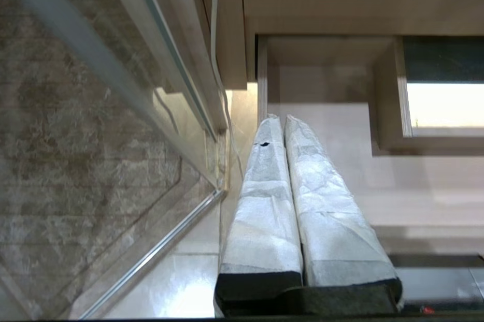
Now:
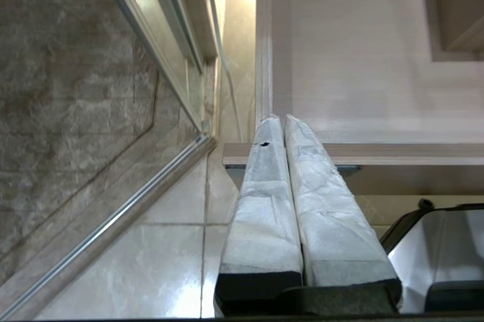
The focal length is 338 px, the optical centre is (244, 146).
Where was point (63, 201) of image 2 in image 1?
[116, 237]
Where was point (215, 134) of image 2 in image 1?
[226, 187]
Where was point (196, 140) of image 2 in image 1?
[213, 193]
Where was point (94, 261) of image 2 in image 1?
[139, 281]
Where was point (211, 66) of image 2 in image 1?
[223, 136]
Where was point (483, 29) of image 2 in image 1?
[401, 144]
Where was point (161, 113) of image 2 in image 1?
[185, 170]
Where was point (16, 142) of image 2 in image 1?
[79, 192]
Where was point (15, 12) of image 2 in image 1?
[72, 89]
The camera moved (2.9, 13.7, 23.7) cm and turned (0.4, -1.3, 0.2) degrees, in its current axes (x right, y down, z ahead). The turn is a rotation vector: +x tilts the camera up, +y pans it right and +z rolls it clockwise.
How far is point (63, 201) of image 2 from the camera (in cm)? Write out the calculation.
Same point in image 1: (116, 237)
Lens distortion: small
With the camera's turn undone = (116, 237) rotated by (-0.4, 1.3, -0.2) degrees = (125, 239)
Shift in x = 125 - 63 = 62 px
Pixels from centre = 125 - 244 = -119 px
Depth = (focal length * move right - pixels from centre * move ahead) / shift = (338 * 2.9 - (-119) * 23.7) / 62 = (980.2 - (-2820.3)) / 62 = 3800.5 / 62 = 61.3 cm
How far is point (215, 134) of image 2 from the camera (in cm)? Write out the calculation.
Same point in image 1: (226, 187)
Lens distortion: small
With the camera's turn undone = (226, 187) rotated by (-0.4, 1.3, -0.2) degrees = (234, 189)
Shift in y = 189 - 134 = 55 px
Pixels from centre = 189 - 146 = 43 px
Depth = (focal length * move down - pixels from centre * move ahead) / shift = (338 * 13.7 - 43 * 23.7) / 55 = (4630.6 - 1019.1) / 55 = 3611.5 / 55 = 65.7 cm
